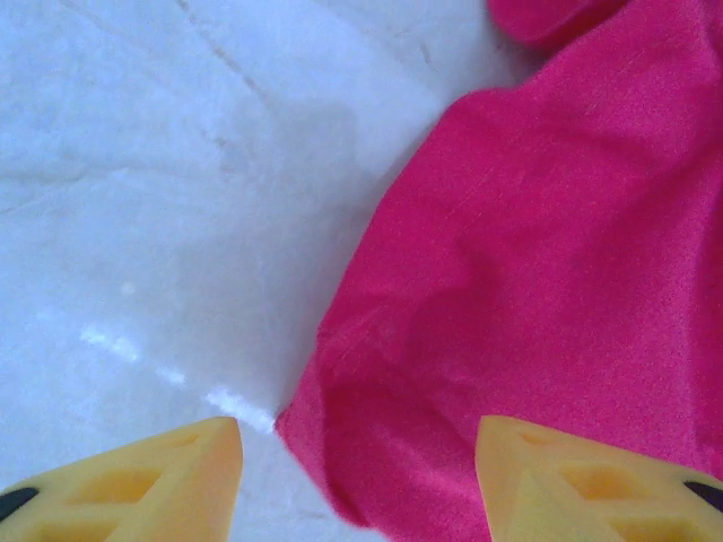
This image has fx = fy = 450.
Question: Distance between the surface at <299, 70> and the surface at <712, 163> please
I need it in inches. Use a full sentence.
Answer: The estimated distance from the surface at <712, 163> to the surface at <299, 70> is 4 inches.

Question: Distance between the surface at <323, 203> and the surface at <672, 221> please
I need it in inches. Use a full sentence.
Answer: The estimated distance from the surface at <672, 221> to the surface at <323, 203> is 4 inches.

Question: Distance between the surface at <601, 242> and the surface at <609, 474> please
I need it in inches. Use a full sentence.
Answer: The estimated distance from the surface at <609, 474> to the surface at <601, 242> is 3 inches.

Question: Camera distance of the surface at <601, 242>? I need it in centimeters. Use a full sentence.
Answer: From the lens, the surface at <601, 242> is about 12 centimeters away.

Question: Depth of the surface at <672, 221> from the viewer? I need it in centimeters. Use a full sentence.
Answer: Along the camera's viewing axis, the surface at <672, 221> is 12 centimeters out.

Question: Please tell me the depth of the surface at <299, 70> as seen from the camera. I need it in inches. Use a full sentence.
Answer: The surface at <299, 70> has a depth from the camera of 4 inches.

